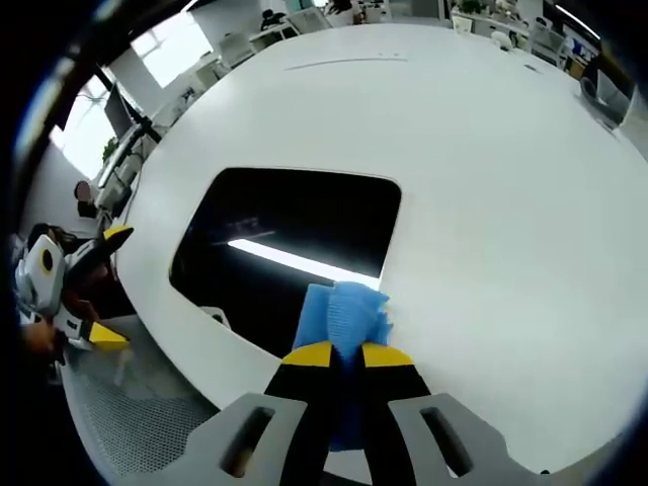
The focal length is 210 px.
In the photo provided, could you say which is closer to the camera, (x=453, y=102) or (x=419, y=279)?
(x=419, y=279)

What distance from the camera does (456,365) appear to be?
11.1 centimetres

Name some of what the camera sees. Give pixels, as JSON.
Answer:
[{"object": "mirror", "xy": [295, 239]}]

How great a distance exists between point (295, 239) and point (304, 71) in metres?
0.411

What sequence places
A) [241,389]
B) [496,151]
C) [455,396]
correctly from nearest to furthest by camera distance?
[455,396], [241,389], [496,151]

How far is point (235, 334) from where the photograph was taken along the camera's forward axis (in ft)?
0.499

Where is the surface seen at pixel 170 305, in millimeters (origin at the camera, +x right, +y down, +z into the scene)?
(-192, 68, 189)

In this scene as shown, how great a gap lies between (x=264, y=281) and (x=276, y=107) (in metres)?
0.285

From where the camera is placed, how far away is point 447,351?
116 mm

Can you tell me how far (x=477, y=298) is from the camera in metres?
0.124

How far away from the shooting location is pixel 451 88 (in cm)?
21.7

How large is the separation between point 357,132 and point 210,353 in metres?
0.272

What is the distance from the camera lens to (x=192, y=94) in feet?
9.307

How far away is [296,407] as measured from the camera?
53mm

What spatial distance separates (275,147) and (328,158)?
8.0 centimetres

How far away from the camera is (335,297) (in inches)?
4.47

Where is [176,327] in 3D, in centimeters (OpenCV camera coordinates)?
(-17.4, 8.9, 17.5)

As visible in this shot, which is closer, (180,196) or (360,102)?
(360,102)
